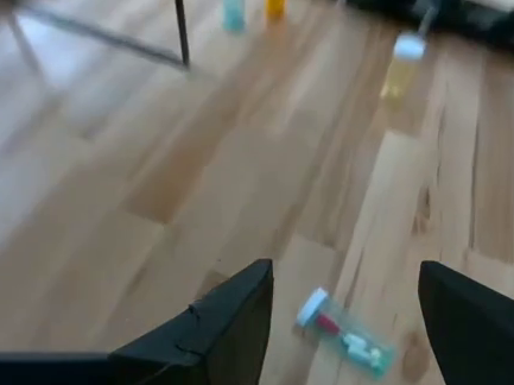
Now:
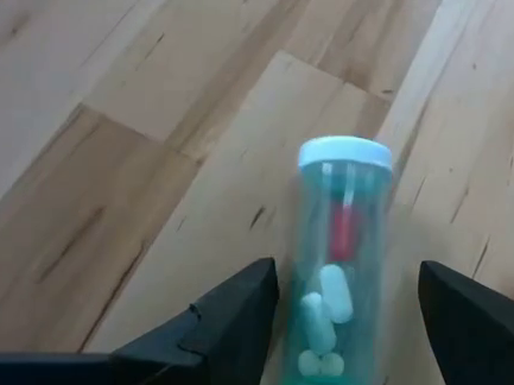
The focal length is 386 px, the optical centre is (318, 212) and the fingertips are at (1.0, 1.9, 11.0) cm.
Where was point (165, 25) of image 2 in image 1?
[243, 226]
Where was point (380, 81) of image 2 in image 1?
[341, 241]
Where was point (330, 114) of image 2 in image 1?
[319, 267]
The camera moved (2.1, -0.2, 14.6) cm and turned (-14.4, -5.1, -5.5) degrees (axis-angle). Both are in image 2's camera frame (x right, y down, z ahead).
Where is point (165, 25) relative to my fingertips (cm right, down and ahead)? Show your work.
Same point in image 1: (243, 226)
Lens distortion: small
Without the rotation = (243, 226) rotated by (14.4, 5.1, 5.5) degrees = (281, 122)
Parallax in x = 281 − 165 = 116 px
Pixels from centre = 281 − 318 = -37 px
Depth = (focal length × move right − pixels from centre × move ahead) ÷ parallax = (386 × 2.1 − (-37) × 14.6) ÷ 116 = (810.6 − (-540.2)) ÷ 116 = 1350.8 ÷ 116 = 11.6 cm
Right of the camera = (x − centre x) × depth ÷ focal length = (165 − 318) × 11.6 ÷ 386 = -4.6 cm
Down from the camera = (y − centre y) × depth ÷ focal length = (25 − 212) × 11.6 ÷ 386 = -5.6 cm
From the fingertips = (right, down, depth) − fingertips = (-4.6, -5.6, 11.6) − (1.0, 1.9, 11.0) = (-5.6, -7.5, 0.6) cm
Between the fingers? no
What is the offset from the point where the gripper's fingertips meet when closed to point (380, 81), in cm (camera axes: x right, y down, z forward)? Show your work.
Same point in image 1: (341, 241)
Lens distortion: small
Without the rotation = (341, 241) rotated by (14.4, 5.1, 5.5) degrees = (378, 147)
Parallax in y = 147 − 81 = 66 px
Pixels from centre = 147 − 212 = -65 px
Depth = (focal length × move down − pixels from centre × move ahead) ÷ parallax = (386 × (-0.2) − (-65) × 14.6) ÷ 66 = (-77.2 − (-949)) ÷ 66 = 871.8 ÷ 66 = 13.2 cm
Right of the camera = (x − centre x) × depth ÷ focal length = (380 − 318) × 13.2 ÷ 386 = 2.1 cm
Down from the camera = (y − centre y) × depth ÷ focal length = (81 − 212) × 13.2 ÷ 386 = -4.5 cm
From the fingertips = (right, down, depth) − fingertips = (2.1, -4.5, 13.2) − (1.0, 1.9, 11.0) = (1.1, -6.4, 2.2) cm
Between the fingers? no
